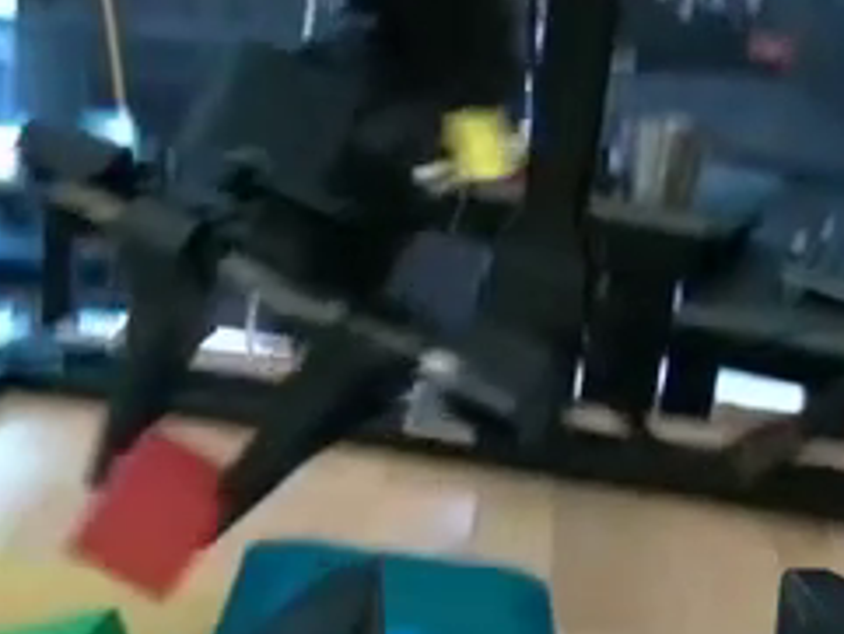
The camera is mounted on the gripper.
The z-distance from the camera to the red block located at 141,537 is 32cm.
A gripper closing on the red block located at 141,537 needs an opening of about 3cm.
